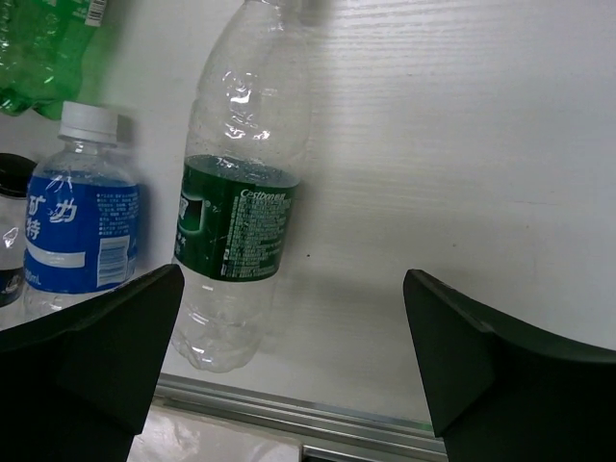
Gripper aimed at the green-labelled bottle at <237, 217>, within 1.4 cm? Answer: No.
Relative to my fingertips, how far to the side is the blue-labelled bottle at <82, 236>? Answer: For the fingers to line up with the blue-labelled bottle at <82, 236>, the hand should shift 12.9 cm to the left.
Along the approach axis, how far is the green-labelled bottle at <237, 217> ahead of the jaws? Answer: The axial distance from the jaws to the green-labelled bottle at <237, 217> is 4.4 cm.
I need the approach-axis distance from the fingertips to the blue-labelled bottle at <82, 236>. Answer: For the fingertips to be even with the blue-labelled bottle at <82, 236>, the arm must advance 5.8 cm.
